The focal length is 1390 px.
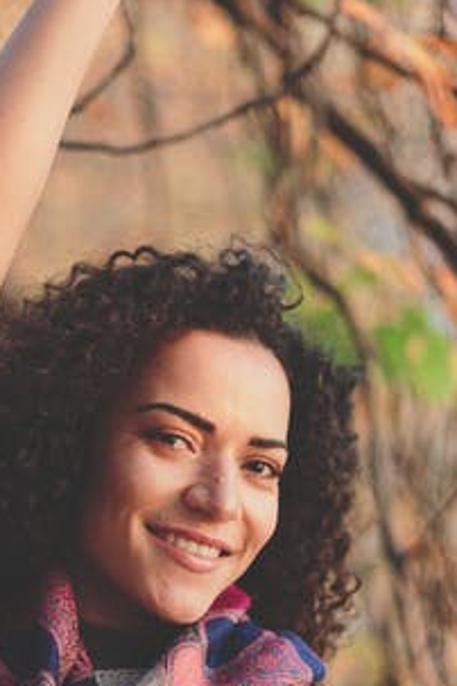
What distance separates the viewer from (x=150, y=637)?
45.4 inches

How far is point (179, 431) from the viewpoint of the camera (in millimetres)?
1133

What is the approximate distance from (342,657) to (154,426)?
193 cm

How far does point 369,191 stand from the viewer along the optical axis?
3.15 meters

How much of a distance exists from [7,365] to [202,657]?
0.28 meters

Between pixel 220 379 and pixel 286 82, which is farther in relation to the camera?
pixel 286 82

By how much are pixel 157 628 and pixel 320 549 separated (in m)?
0.23

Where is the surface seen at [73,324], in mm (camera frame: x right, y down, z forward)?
(-131, -15, 1180)

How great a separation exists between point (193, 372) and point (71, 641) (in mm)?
243

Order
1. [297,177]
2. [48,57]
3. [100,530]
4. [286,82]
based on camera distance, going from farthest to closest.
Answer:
[297,177] > [286,82] > [100,530] > [48,57]

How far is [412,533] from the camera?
2466mm

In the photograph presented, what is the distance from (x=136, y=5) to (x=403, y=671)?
1.37 meters

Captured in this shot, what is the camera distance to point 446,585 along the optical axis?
236 cm

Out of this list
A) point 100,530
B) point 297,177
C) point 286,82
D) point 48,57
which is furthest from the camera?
point 297,177

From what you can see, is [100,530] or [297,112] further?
[297,112]

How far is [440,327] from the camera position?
81.8 inches

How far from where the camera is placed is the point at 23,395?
1.11m

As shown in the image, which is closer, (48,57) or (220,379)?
(48,57)

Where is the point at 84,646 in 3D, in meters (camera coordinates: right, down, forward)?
(-0.12, 0.25, 1.13)

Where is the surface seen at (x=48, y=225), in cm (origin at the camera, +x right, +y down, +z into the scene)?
(-111, -72, 873)

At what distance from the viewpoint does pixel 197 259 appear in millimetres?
1263

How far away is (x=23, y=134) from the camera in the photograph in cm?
93
